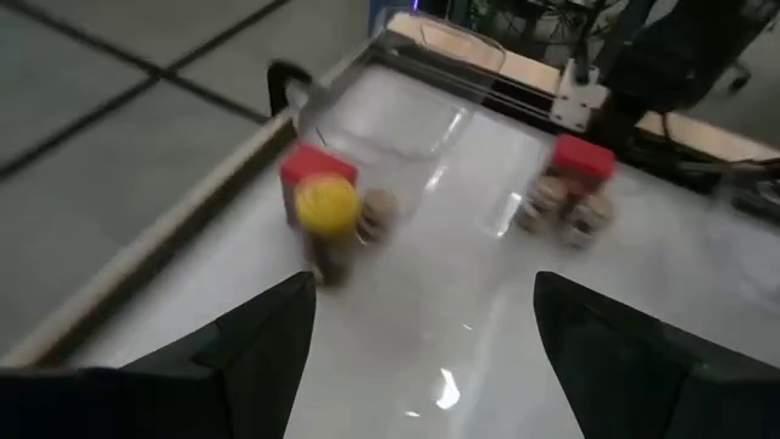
Prompt: Could a small rightward step, from the camera's view, help line the gripper up with the yellow-lidded jar?
Response: no

Prompt: Which direction, left or right, do you sweep the yellow-lidded jar to get it closer to the gripper, as the camera sees it?
Response: right

